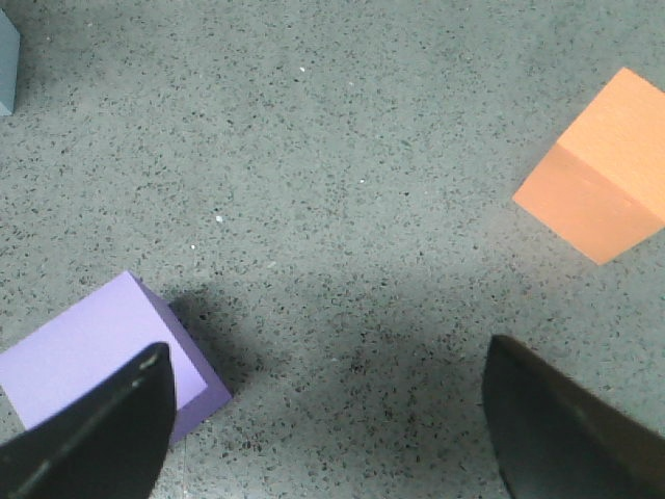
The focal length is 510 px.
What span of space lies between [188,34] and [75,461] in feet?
1.00

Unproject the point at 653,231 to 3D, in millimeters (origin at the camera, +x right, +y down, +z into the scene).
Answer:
(146, -3, 233)

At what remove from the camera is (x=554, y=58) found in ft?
1.09

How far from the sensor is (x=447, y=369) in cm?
26.0

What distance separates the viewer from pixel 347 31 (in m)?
0.34

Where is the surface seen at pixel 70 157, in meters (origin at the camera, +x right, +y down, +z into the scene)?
(-0.149, -0.046, 0.296)

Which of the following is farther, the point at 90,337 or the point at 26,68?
the point at 26,68

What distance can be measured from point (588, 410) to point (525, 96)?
281 mm

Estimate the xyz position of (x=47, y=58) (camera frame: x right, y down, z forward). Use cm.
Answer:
(-17.5, -11.1, 32.0)

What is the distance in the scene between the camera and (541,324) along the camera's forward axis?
10.61 inches

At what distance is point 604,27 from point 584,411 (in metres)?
0.34

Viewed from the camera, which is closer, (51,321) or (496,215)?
(51,321)

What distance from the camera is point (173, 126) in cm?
30.6

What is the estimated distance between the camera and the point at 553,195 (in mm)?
267

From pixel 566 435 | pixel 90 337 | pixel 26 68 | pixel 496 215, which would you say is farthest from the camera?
pixel 26 68

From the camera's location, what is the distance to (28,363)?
0.20m

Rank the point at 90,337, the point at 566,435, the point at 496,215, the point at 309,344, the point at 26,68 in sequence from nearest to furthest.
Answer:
1. the point at 566,435
2. the point at 90,337
3. the point at 309,344
4. the point at 496,215
5. the point at 26,68

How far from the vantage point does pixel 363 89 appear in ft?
1.05

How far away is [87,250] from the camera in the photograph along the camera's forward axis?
0.28m

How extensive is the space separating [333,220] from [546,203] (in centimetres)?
11.5

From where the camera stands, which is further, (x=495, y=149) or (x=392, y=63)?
(x=392, y=63)

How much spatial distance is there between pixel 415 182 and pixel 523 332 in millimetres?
100

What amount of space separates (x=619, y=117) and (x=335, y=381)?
185mm
